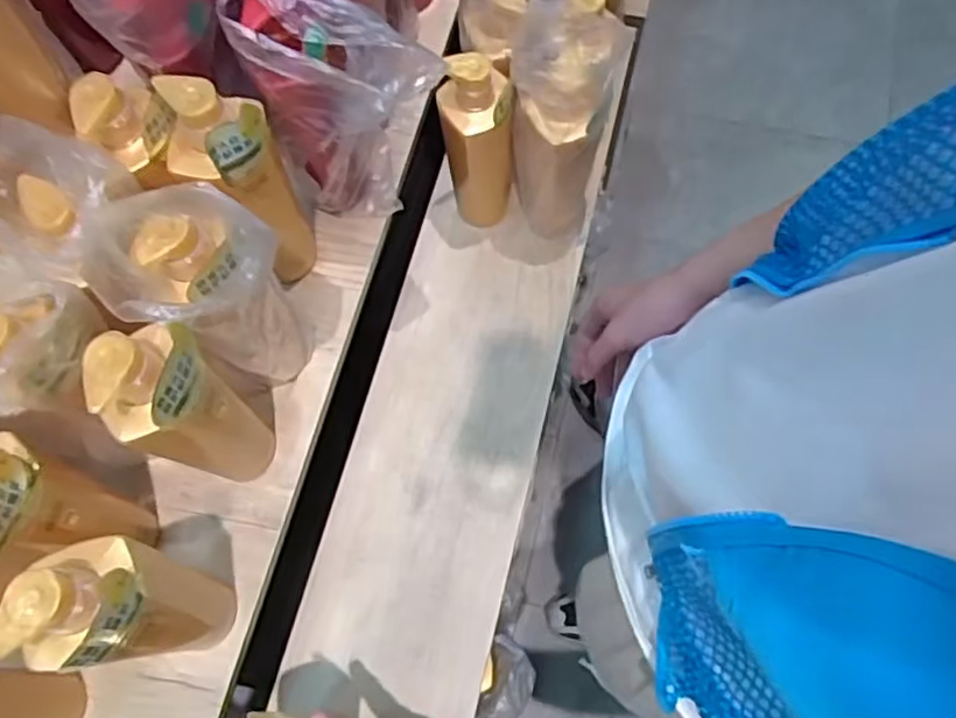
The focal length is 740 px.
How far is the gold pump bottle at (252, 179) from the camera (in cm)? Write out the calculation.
Opposite edges: (199, 77), (285, 283)
Physical size ~ 19.2 cm
Size in pixels = sqrt((285 - 199)**2 + (283 - 77)**2) = 223 px
Distance = focal length * physical size / size in pixels = 740 * 19.2 / 223 = 63.7 cm
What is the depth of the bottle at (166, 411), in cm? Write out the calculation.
Opposite edges: (108, 331), (235, 481)
Physical size ~ 15.0 cm
Size in pixels = sqrt((235 - 108)**2 + (481 - 331)**2) = 197 px
Distance = focal length * physical size / size in pixels = 740 * 15.0 / 197 = 56.3 cm
